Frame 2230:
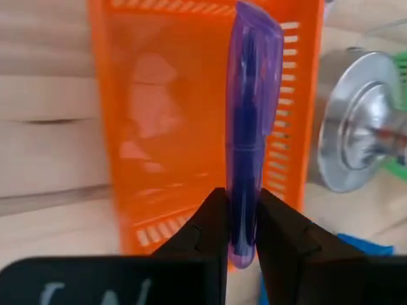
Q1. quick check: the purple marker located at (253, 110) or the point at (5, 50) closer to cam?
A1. the purple marker located at (253, 110)

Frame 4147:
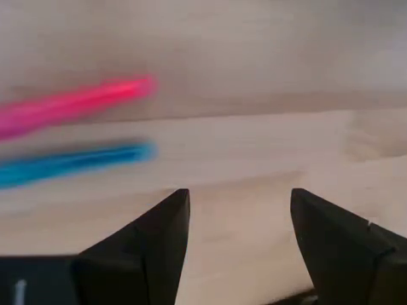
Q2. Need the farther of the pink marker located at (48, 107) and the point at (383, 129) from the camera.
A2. the point at (383, 129)

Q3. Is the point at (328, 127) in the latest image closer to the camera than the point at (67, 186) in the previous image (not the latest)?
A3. no

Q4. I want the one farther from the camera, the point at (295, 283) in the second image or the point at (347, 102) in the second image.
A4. the point at (295, 283) in the second image

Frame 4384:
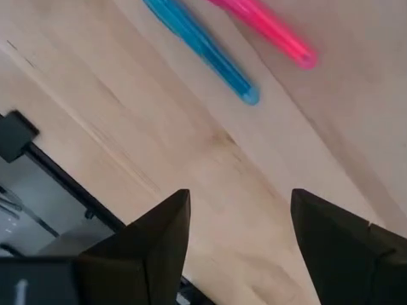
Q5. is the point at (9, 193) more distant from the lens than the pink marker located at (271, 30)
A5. yes

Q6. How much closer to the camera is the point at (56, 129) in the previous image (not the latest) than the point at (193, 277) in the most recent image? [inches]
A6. 5.6 inches

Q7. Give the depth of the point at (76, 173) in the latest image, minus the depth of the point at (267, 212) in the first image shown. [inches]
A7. 6.6 inches

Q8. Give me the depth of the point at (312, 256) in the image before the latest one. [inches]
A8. about 3.4 inches

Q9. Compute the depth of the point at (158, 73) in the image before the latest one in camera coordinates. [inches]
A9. about 5.7 inches

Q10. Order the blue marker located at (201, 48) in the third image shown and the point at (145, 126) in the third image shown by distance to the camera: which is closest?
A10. the blue marker located at (201, 48) in the third image shown

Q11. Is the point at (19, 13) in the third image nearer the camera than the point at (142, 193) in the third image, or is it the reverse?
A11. the point at (19, 13) in the third image

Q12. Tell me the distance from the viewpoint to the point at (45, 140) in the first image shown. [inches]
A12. about 5.6 inches

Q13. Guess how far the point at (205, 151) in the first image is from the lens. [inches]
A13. about 7.5 inches

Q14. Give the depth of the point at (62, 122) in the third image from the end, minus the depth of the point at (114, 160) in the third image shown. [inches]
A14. -3.3 inches

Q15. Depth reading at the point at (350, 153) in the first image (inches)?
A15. about 8.6 inches

